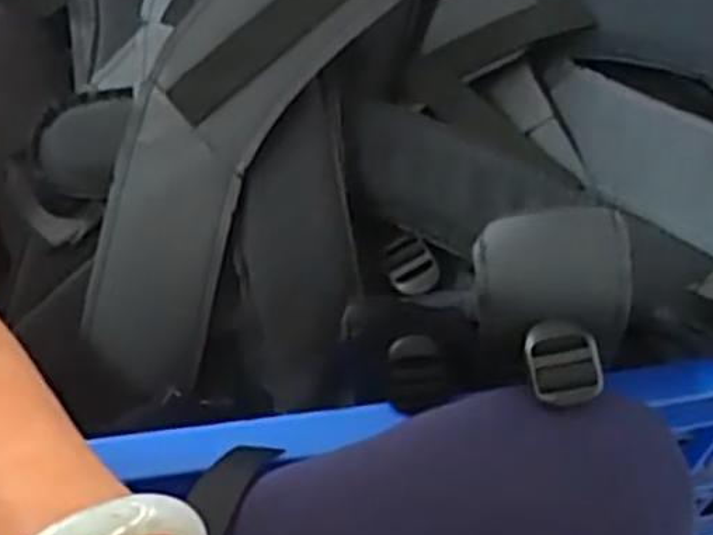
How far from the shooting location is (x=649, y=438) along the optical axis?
36.9cm

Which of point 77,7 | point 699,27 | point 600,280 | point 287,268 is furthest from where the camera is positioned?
point 77,7

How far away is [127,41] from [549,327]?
0.328m

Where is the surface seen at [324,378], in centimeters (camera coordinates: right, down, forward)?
(-1.7, 6.0, 51.1)

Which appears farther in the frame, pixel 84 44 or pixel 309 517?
pixel 84 44

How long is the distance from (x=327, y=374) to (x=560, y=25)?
26.4cm

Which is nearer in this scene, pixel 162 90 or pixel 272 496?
pixel 272 496

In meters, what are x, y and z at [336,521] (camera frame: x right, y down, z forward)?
(-0.009, 0.107, 0.393)

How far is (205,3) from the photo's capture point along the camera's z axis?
0.532 meters

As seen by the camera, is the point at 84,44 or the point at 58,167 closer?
the point at 58,167

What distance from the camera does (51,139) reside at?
57.2cm

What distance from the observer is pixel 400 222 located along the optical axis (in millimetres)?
549

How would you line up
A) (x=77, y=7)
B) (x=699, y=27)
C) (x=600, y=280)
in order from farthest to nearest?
1. (x=77, y=7)
2. (x=699, y=27)
3. (x=600, y=280)

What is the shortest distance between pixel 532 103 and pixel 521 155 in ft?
0.122

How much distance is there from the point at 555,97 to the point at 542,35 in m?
0.041

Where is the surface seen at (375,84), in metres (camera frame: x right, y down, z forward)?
(0.012, -0.110, 0.572)

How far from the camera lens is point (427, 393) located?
457 mm

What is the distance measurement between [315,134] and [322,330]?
0.365 ft

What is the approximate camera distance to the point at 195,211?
52.4 centimetres

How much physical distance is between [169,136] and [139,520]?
0.310 meters

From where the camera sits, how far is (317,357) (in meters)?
0.512

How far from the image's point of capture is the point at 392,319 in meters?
0.446

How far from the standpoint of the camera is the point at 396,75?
1.913 ft
